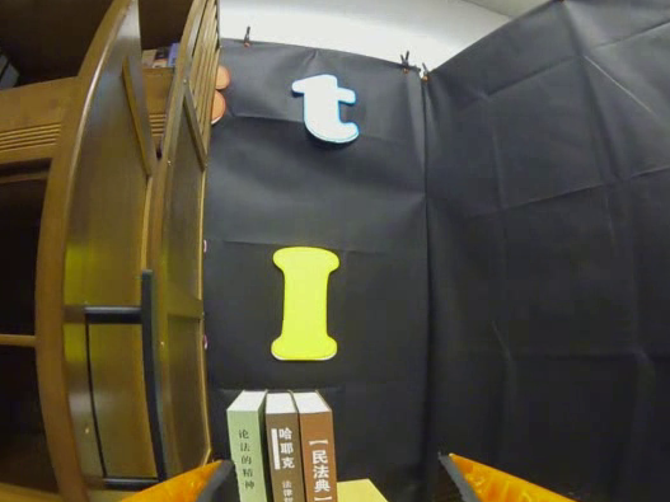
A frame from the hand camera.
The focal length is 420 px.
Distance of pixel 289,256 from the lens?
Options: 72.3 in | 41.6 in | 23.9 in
41.6 in
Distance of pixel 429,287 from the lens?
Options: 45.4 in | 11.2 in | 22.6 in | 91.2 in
45.4 in
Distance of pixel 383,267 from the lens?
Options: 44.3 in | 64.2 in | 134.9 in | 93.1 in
44.3 in
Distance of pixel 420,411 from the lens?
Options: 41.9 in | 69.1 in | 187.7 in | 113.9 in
41.9 in
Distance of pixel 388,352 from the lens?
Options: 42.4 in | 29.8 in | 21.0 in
42.4 in
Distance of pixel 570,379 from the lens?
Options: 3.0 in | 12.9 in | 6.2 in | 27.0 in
27.0 in
